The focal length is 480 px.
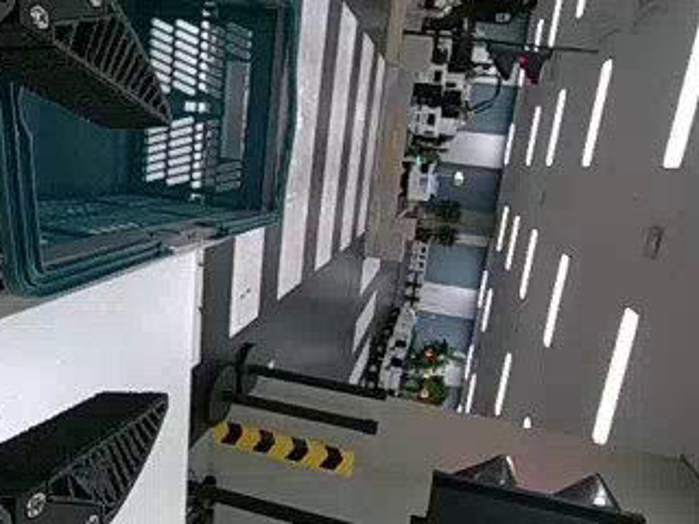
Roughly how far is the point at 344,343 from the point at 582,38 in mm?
5821

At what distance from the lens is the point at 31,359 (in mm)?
385

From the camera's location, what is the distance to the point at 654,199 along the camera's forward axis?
382.6cm

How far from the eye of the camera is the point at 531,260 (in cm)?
822.0

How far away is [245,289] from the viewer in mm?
2770

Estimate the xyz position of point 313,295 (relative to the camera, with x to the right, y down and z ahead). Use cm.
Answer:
(-32.9, 30.9, 433.4)

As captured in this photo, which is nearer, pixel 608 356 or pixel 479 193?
pixel 608 356

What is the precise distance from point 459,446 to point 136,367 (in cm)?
255.4

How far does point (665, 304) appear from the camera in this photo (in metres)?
3.386

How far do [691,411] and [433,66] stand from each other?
7.160 meters

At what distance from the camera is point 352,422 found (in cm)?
241.6

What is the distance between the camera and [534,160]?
31.480 ft

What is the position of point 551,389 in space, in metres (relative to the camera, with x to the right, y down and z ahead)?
(2.467, 1.563, 5.789)

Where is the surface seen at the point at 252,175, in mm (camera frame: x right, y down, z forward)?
(-91, -81, 444)

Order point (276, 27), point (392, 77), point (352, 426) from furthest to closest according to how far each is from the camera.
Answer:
point (392, 77) → point (352, 426) → point (276, 27)

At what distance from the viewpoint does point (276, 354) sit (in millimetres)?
3550

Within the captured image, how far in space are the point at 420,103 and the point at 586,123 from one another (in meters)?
3.320

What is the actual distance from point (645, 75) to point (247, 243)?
13.651ft

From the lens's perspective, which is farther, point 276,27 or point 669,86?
point 669,86

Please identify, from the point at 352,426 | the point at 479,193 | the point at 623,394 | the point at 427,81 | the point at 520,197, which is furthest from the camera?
the point at 479,193

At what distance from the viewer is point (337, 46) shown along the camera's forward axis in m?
3.760

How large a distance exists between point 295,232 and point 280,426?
1429 mm

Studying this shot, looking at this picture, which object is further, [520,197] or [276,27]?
[520,197]
